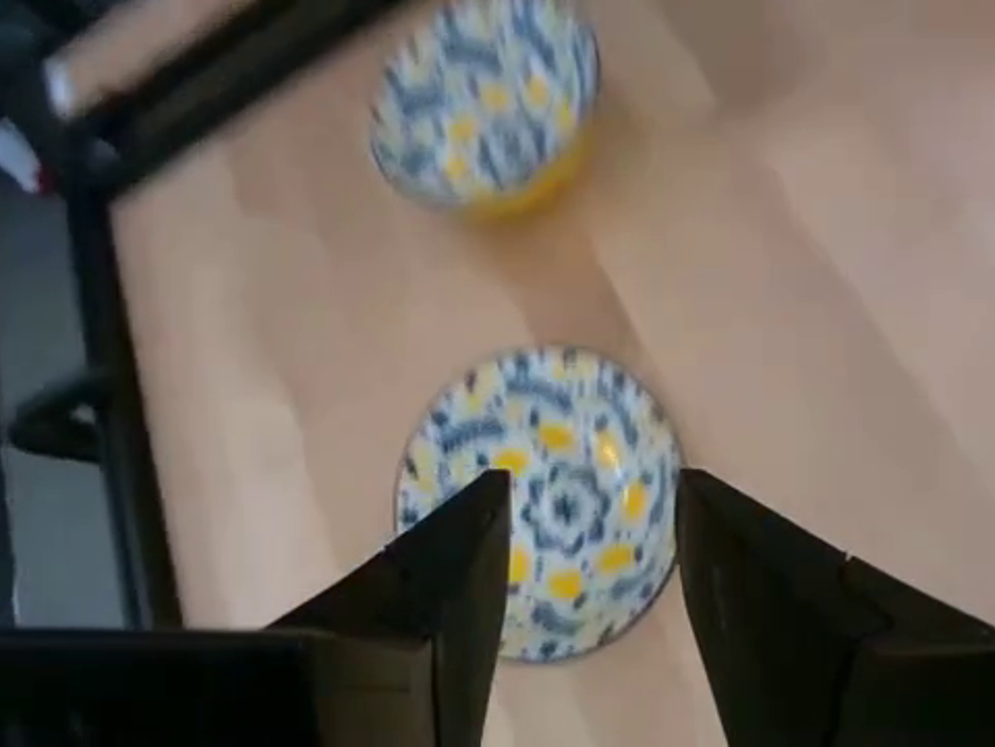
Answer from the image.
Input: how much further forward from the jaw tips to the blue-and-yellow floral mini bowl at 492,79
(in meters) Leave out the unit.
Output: 0.308
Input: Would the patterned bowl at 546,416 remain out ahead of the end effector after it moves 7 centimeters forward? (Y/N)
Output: Y.
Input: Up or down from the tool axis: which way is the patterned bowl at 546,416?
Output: down
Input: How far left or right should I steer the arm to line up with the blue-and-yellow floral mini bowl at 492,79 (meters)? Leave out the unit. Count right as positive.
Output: -0.036
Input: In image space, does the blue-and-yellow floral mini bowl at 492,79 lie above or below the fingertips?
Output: Above.
